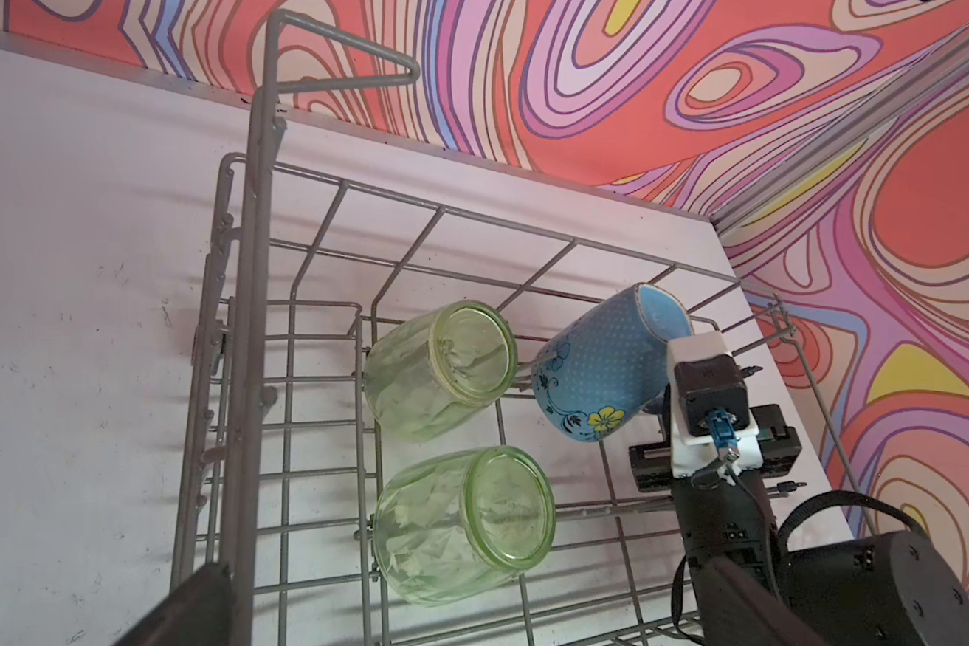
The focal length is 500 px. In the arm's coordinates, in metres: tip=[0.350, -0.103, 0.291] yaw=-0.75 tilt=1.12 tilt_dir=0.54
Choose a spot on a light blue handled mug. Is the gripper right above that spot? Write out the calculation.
Light blue handled mug: pixel (602, 366)
Going straight down, the gripper lands at: (236, 641)
Error right in the image ≈ 0.181 m
Error up in the image ≈ 0.147 m
Image right, in the arm's axes = (cos(yaw), sin(yaw)) = (cos(-0.75), sin(-0.75)) = (0.732, -0.682)
Image up, in the arm's axes = (-sin(yaw), cos(yaw)) = (0.682, 0.732)
Move = error right × image right + error up × image up = 0.181 × (0.732, -0.682) + 0.147 × (0.682, 0.732) = (0.233, -0.016) m
Target = tip + move = (0.350, -0.103) + (0.233, -0.016) = (0.583, -0.119) m
Length of the move = √(0.233² + (-0.016)²) = 0.234 m
Lined up (within 0.02 m)? 0.234 ≥ 0.02, so no
